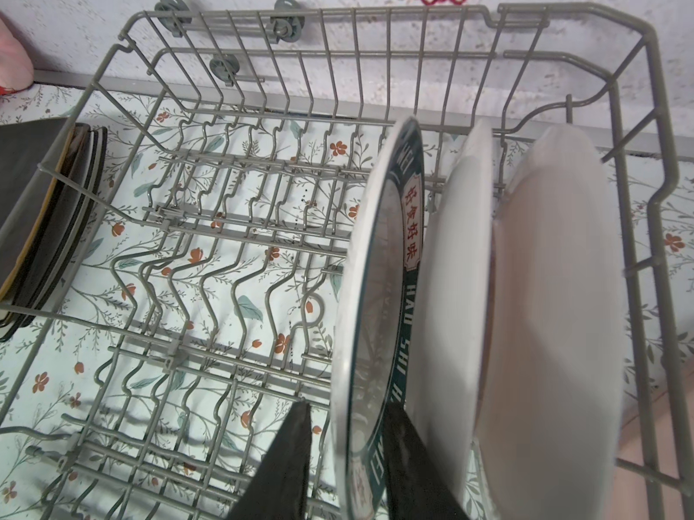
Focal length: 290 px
depth of pixel (56, 111)
Options: 24.6 cm | 39.7 cm
=> 39.7 cm
How far is pixel (433, 487) away from pixel (665, 63)?
Options: 22.9 cm | 36.5 cm | 58.3 cm
=> 36.5 cm
Would pixel (27, 170) be farther from the viewpoint than pixel (433, 487)?
Options: Yes | No
=> Yes
Can you tell me which is farther away, pixel (683, 345) or pixel (132, 157)?
Options: pixel (683, 345) | pixel (132, 157)
=> pixel (132, 157)
how far between pixel (683, 345) and pixel (56, 111)
Options: 34.8 cm | 71.7 cm
=> 71.7 cm
